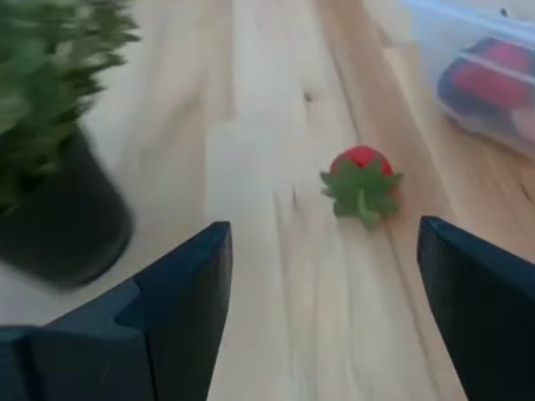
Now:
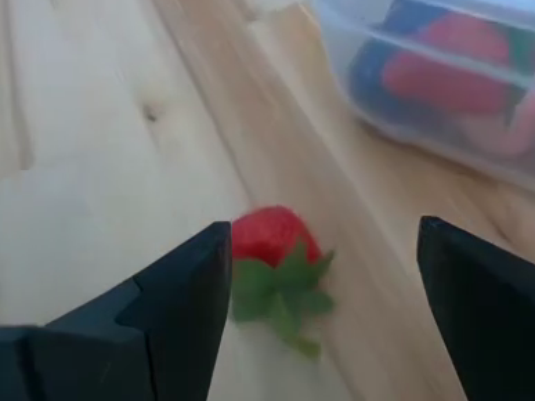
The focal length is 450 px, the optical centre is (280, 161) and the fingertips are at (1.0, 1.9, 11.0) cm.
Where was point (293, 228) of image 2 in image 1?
[378, 156]
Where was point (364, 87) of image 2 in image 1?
[447, 89]
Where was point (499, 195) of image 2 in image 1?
[533, 172]
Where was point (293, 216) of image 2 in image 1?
[381, 155]
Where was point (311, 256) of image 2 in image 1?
[386, 170]
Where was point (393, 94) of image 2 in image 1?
[462, 91]
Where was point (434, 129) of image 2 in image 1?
[494, 120]
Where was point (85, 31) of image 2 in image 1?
[276, 48]
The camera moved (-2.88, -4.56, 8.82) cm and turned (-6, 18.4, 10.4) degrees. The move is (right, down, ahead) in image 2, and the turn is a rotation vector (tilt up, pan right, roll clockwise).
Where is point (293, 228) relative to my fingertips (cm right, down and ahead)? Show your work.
In image 1: (378, 156)
Lens distortion: small
Without the rotation = (378, 156) rotated by (6, -18.4, -10.4) degrees = (226, 105)
Disparity in y = 105 - 228 = -123 px
Pixels from centre = 105 - 161 = -56 px
Depth = (focal length × move down - pixels from centre × move ahead) / disparity = (450 × (-4.56) - (-56) × 8.82) / (-123) = (-2052 - (-493.92)) / (-123) = -1558.08 / (-123) = 12.7 cm
Right of the camera = (x - centre x) × depth / focal length = (293 - 280) × 12.7 / 450 = 0.4 cm
Down from the camera = (y - centre y) × depth / focal length = (228 - 161) × 12.7 / 450 = 1.9 cm
Offset = (right, down, depth) - fingertips = (0.4, 1.9, 12.7) - (1.0, 1.9, 11.0) = (-0.6, 0.0, 1.7) cm
Would closing now pinch that exact spot? no
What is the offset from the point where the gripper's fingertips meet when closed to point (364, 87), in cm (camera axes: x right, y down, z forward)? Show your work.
In image 1: (447, 89)
Lens distortion: small
Without the rotation = (447, 89) rotated by (6, -18.4, -10.4) degrees = (279, 30)
Disparity in x = 279 - 364 = -85 px
Pixels from centre = 279 - 280 = -1 px
Depth = (focal length × move right - pixels from centre × move ahead) / disparity = (450 × (-2.88) - (-1) × 8.82) / (-85) = (-1296 - (-8.82)) / (-85) = -1287.18 / (-85) = 15.1 cm
Right of the camera = (x - centre x) × depth / focal length = (364 - 280) × 15.1 / 450 = 2.8 cm
Down from the camera = (y - centre y) × depth / focal length = (87 - 161) × 15.1 / 450 = -2.5 cm
Offset = (right, down, depth) - fingertips = (2.8, -2.5, 15.1) - (1.0, 1.9, 11.0) = (1.8, -4.4, 4.1) cm
Would closing now pinch that exact spot? no
